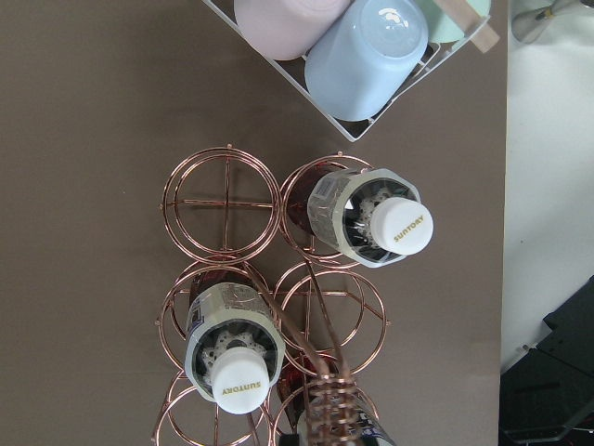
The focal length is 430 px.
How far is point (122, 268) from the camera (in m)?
0.427
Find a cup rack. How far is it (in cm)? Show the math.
Position in the image: (308, 282)
Opposite edges: (167, 294), (381, 300)
Size in pixels = √((381 − 167)² + (300 − 294)²) = 214 px
True size ≈ 22.0 cm
Depth = focal length × true size / size in pixels = 430 × 22.0 / 214 = 44.2 cm
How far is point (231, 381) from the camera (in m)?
0.238
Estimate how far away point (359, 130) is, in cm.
43.8
